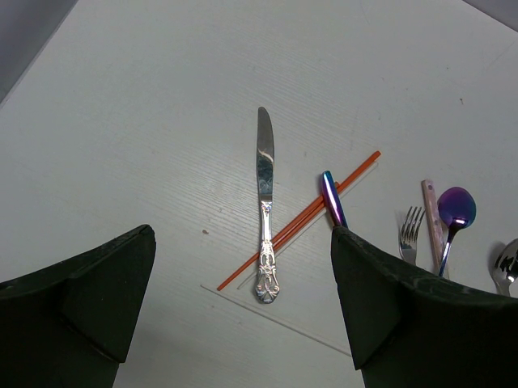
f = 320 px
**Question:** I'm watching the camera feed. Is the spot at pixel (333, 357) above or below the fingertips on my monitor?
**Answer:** Below.

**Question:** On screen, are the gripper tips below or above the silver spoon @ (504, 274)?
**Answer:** Above.

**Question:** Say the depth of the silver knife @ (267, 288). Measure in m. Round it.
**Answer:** 0.35

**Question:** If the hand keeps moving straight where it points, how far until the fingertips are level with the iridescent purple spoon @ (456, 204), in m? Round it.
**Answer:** 0.17

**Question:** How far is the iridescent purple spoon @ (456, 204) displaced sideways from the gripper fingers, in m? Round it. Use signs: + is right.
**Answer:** +0.26

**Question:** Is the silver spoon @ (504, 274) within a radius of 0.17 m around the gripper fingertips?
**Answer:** No.

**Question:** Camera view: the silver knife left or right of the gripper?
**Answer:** right

